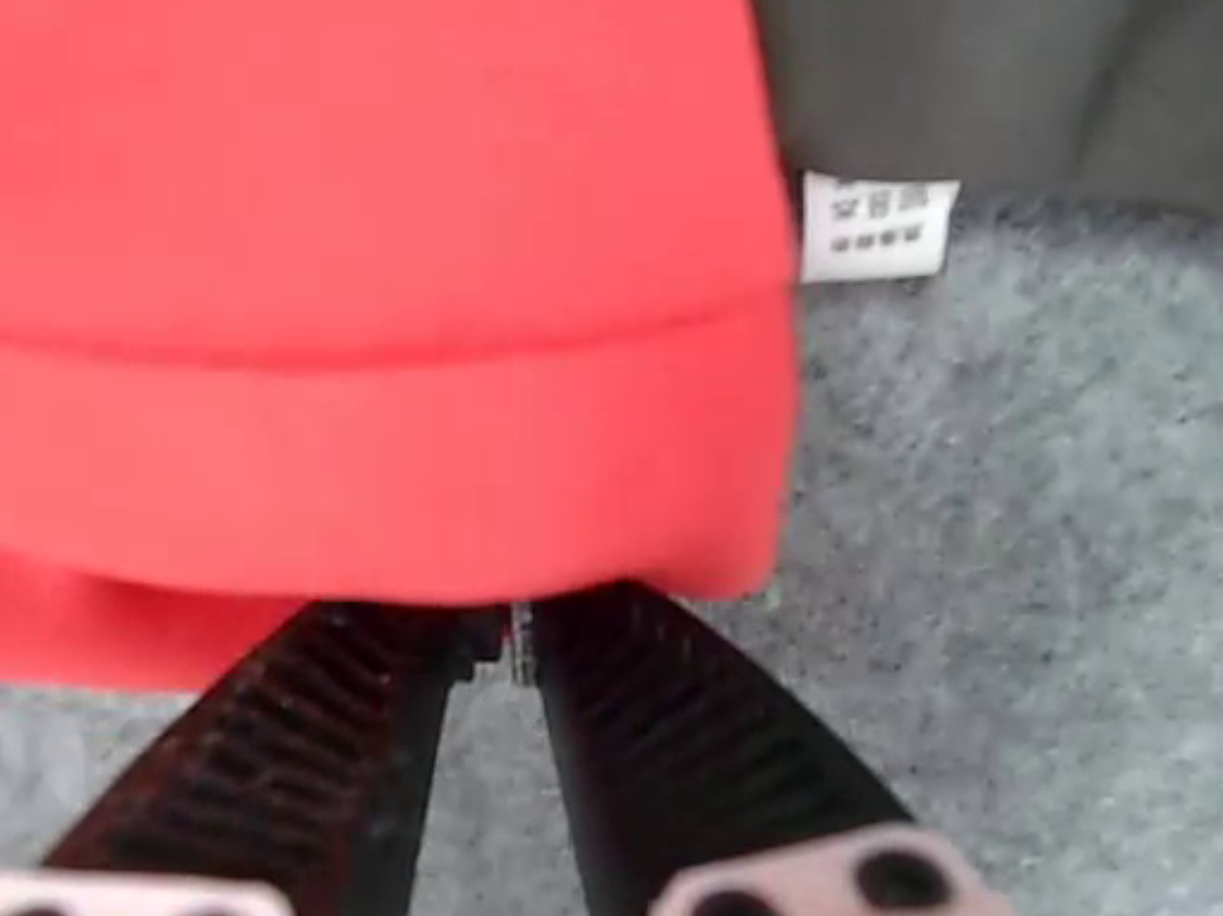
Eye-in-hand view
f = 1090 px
**Along its longest axis, how long is the white care label at [878, 231] in m?**
Around 0.015 m.

**The white care label at [878, 231] and the dark shirt at [1046, 3]: distance in m?**
Around 0.026 m.

